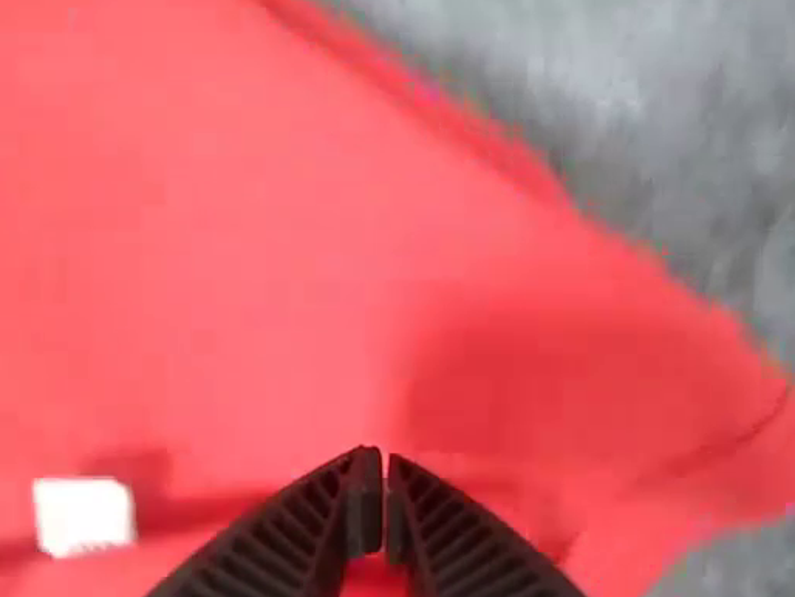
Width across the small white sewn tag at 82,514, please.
2.5 cm
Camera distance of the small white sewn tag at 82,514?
16.6 cm
